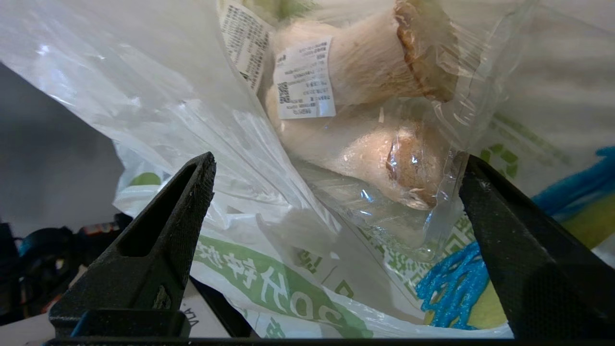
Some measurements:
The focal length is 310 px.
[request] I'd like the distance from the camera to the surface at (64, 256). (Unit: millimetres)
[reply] 587
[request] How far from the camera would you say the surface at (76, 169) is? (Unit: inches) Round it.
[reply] 29
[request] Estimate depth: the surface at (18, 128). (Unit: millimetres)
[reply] 633
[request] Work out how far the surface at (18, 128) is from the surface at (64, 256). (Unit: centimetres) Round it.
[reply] 29
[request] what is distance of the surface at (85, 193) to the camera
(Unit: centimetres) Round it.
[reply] 78
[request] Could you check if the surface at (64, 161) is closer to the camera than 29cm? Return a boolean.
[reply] False
